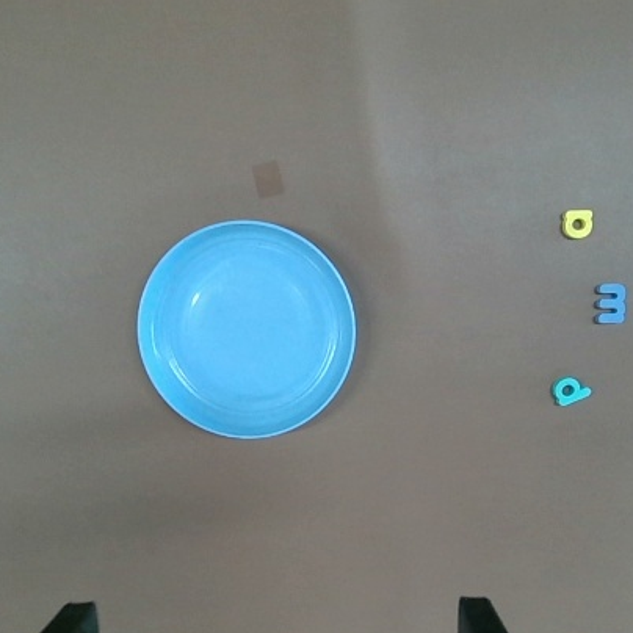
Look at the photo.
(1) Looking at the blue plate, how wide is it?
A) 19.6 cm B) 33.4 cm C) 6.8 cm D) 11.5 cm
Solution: A) 19.6 cm
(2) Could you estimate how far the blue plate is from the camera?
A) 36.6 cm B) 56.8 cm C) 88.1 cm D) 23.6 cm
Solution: B) 56.8 cm
